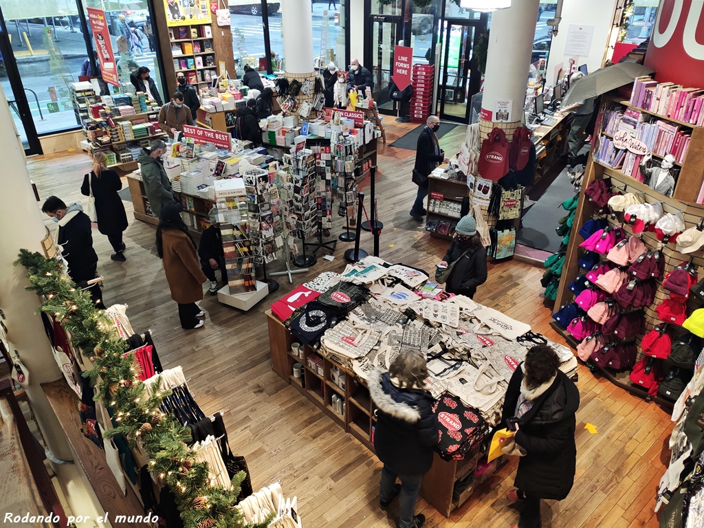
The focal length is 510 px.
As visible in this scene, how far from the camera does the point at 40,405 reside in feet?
13.4

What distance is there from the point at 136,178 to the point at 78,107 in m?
3.72

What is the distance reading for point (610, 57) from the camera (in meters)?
10.9

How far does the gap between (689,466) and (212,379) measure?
168 inches

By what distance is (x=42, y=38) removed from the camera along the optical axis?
11375mm

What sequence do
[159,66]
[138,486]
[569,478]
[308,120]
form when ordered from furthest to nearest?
1. [159,66]
2. [308,120]
3. [569,478]
4. [138,486]

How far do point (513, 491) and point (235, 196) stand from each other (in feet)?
13.5

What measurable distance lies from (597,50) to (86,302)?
1212cm

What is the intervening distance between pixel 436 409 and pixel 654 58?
4037mm

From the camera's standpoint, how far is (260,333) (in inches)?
240

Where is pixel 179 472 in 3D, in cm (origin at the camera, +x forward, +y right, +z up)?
(224, -76, -92)

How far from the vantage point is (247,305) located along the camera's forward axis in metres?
6.45

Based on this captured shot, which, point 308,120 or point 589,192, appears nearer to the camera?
point 589,192

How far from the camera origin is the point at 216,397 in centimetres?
515

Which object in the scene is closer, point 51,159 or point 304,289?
point 304,289

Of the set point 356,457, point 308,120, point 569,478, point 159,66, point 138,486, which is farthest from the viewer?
point 159,66

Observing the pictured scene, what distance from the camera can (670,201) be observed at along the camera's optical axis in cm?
457

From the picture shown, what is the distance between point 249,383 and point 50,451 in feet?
5.98

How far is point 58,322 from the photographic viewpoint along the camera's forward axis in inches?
128

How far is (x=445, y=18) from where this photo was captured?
13.0m

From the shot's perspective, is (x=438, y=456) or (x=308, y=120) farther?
(x=308, y=120)

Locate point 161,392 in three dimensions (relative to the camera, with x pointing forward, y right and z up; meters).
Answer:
(2.75, -1.03, -0.70)

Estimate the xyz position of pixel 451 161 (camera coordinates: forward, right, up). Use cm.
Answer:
(816, 159, 165)
